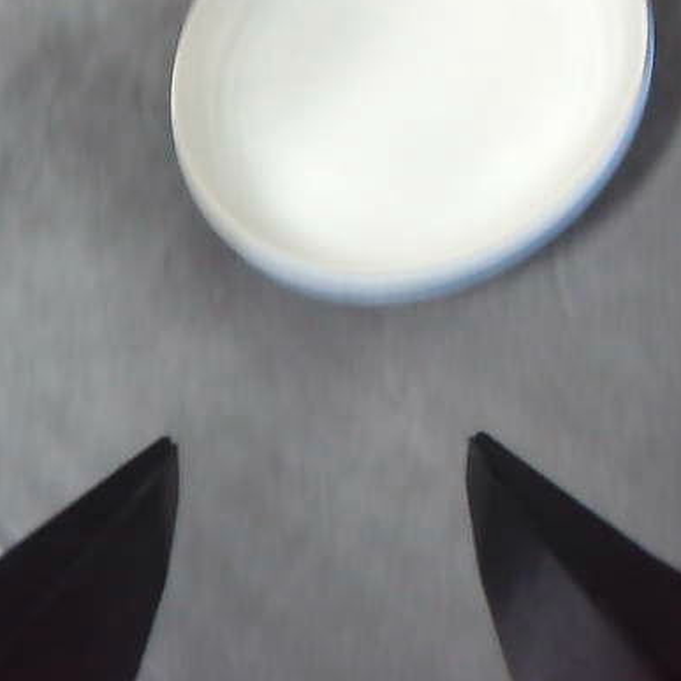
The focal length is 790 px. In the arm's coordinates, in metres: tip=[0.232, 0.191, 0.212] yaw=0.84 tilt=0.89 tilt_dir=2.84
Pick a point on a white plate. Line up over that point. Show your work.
White plate: pixel (416, 53)
Spot straight below the gripper: (561, 553)
Error right in the picture ≈ -0.035 m
Error up in the picture ≈ 0.213 m
Picture right, in the arm's axes = (cos(yaw), sin(yaw)) = (cos(0.84), sin(0.84)) = (0.667, 0.745)
Picture up, in the arm's axes = (-sin(yaw), cos(yaw)) = (-0.745, 0.667)
Move = error right · picture right + error up · picture up = -0.035 · (0.667, 0.745) + 0.213 · (-0.745, 0.667) = (-0.182, 0.116) m
New position = tip + move = (0.232, 0.191) + (-0.182, 0.116) = (0.050, 0.307) m
Length of the move = √((-0.182)² + 0.116²) = 0.216 m
Already lined up (within 0.02 m)? 0.216 ≥ 0.02, so no
